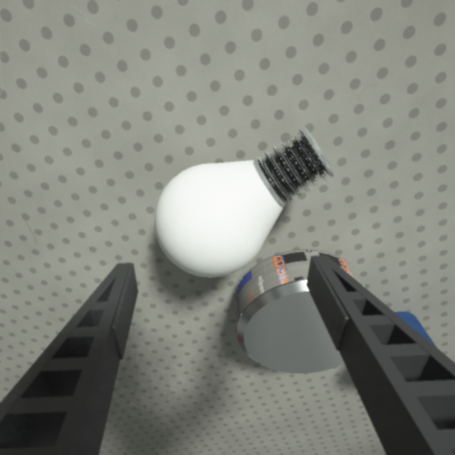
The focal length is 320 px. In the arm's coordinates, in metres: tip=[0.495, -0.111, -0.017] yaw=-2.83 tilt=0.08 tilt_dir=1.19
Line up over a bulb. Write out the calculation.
Bulb: at (232, 207)
Spot straight below the gripper: (221, 241)
Gap right in the image ≈ 0.005 m
Gap up in the image ≈ 0.011 m
Image right, in the arm's axes = (cos(yaw), sin(yaw)) = (cos(-2.83), sin(-2.83)) = (-0.952, -0.307)
Image up, in the arm's axes = (-sin(yaw), cos(yaw)) = (0.307, -0.952)
Move = gap right × image right + gap up × image up = 0.005 × (-0.952, -0.307) + 0.011 × (0.307, -0.952) = (-0.001, -0.012) m
Target = tip + move = (0.495, -0.111) + (-0.001, -0.012) = (0.494, -0.123) m
Length of the move = √((-0.001)² + (-0.012)²) = 0.012 m
Already lined up (within 0.02 m)? 0.012 < 0.02, so yes
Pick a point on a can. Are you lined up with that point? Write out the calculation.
Can: at (284, 315)
Spot straight below the gripper: (221, 241)
Gap right in the image ≈ 0.037 m
Gap up in the image ≈ -0.067 m
Image right, in the arm's axes = (cos(yaw), sin(yaw)) = (cos(-2.83), sin(-2.83)) = (-0.952, -0.307)
Image up, in the arm's axes = (-sin(yaw), cos(yaw)) = (0.307, -0.952)
Move = gap right × image right + gap up × image up = 0.037 × (-0.952, -0.307) + (-0.067) × (0.307, -0.952) = (-0.056, 0.052) m
Target = tip + move = (0.495, -0.111) + (-0.056, 0.052) = (0.439, -0.059) m
Length of the move = √((-0.056)² + 0.052²) = 0.076 m
Lined up (within 0.02 m)? 0.076 ≥ 0.02, so no
